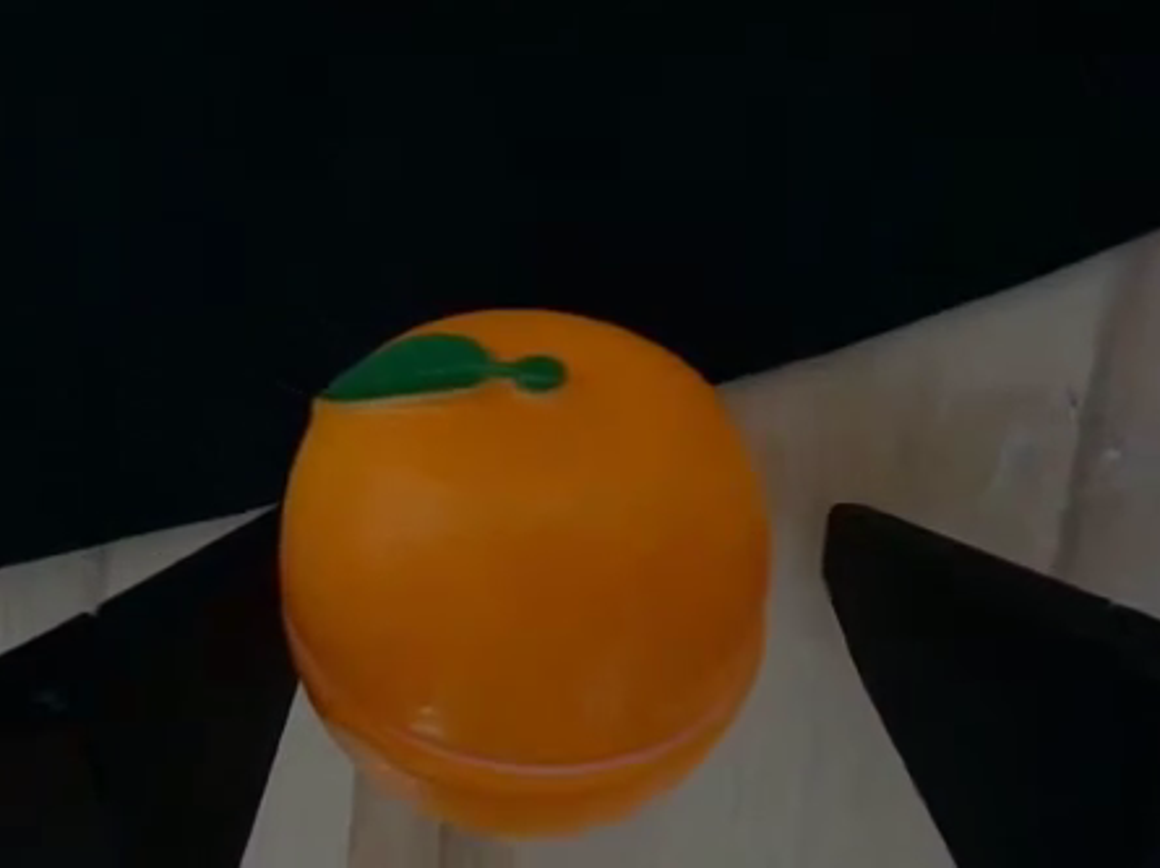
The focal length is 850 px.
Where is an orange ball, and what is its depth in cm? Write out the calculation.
Pixel: (527, 520)
Edges: (282, 572), (767, 572)
Size in pixels = 767 - 282 = 485 px
True size ≈ 5.0 cm
Depth = focal length * true size / size in pixels = 850 * 5.0 / 485 = 8.8 cm
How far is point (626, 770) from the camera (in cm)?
8.1
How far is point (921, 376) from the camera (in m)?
0.111
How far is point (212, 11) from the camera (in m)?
0.110
